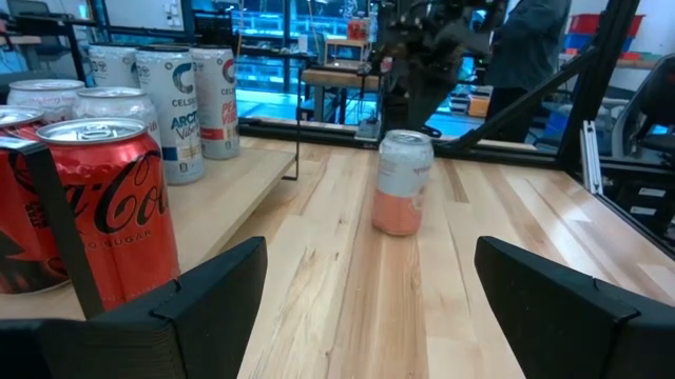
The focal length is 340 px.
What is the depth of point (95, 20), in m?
3.32
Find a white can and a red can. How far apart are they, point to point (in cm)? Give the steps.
White can: at (214, 58), depth ≈ 42.5 cm
Red can: at (103, 148), depth ≈ 19.3 cm
Offset in the image plane ≈ 14.5 cm
Depth offset = 42.5 - 19.3 = 23.2 cm
Straight-line distance = √(offset in the image plane² + depth offset²) = √(14.5² + 23.2²) = 27.4 cm
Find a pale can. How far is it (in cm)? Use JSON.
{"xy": [103, 101], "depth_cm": 28.9}
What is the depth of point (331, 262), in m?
0.38
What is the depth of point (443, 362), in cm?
26.9
